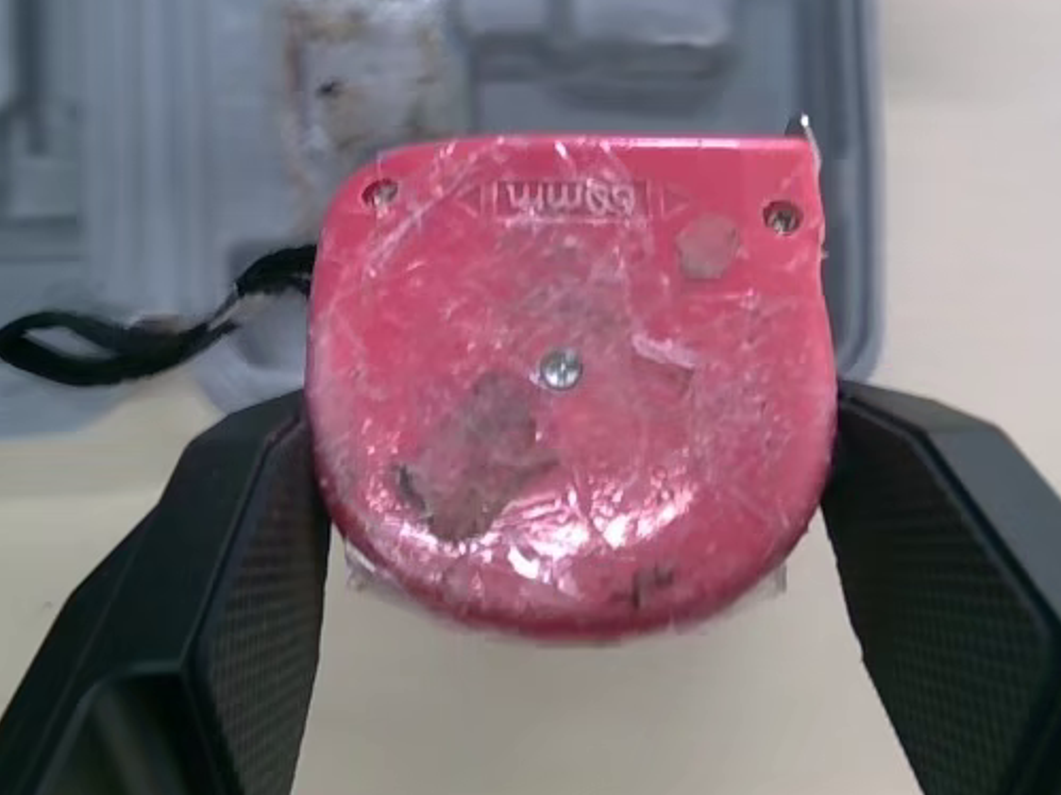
Does the red plastic tape measure have a width larger than 100 mm?
no

